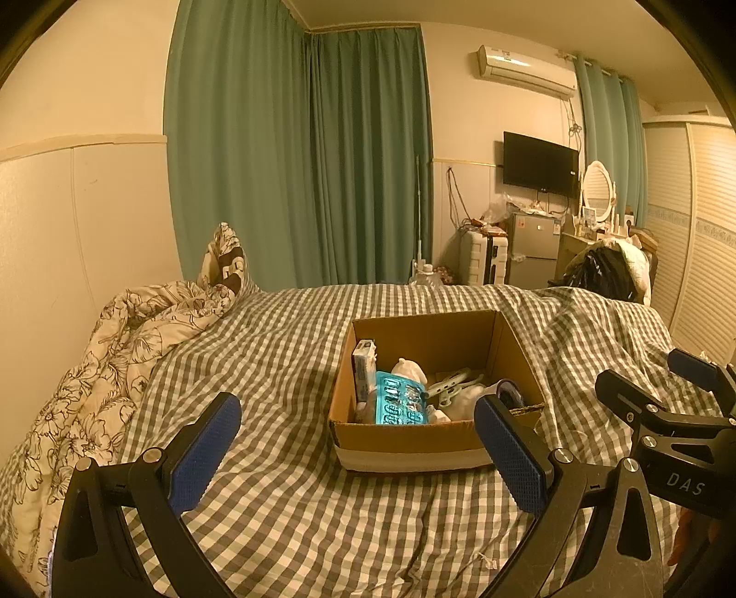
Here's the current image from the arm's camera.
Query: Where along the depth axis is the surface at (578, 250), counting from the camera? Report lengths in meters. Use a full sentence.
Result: The z-distance from the camera to the surface at (578, 250) is 1.603 m.
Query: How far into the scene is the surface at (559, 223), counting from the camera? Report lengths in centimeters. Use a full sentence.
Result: The depth of the surface at (559, 223) is 156.7 cm.
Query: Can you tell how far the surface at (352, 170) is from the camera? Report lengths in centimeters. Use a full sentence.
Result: The distance from the camera to the surface at (352, 170) is 204.8 cm.
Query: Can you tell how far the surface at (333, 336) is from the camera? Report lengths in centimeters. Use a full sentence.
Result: Along the camera's viewing axis, the surface at (333, 336) is 52.1 cm out.
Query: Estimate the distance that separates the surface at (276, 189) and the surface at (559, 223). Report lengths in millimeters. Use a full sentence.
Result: The surface at (559, 223) lies at a distance from the surface at (276, 189) of about 1875 mm.
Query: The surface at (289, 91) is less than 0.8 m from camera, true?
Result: No.
